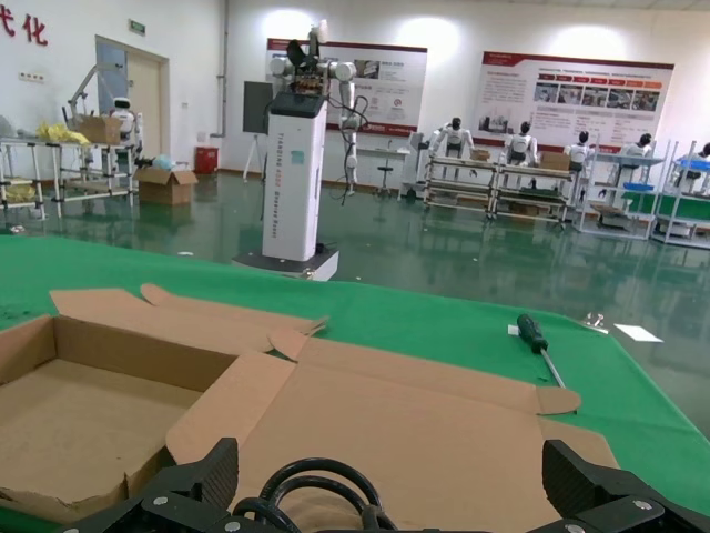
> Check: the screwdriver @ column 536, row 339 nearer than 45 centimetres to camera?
Nope.
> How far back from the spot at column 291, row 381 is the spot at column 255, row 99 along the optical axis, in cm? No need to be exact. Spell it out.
Six hundred twenty-nine centimetres.
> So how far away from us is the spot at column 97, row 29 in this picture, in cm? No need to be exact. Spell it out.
Five hundred fifteen centimetres.
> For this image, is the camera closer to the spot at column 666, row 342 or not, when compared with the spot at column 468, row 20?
Yep.
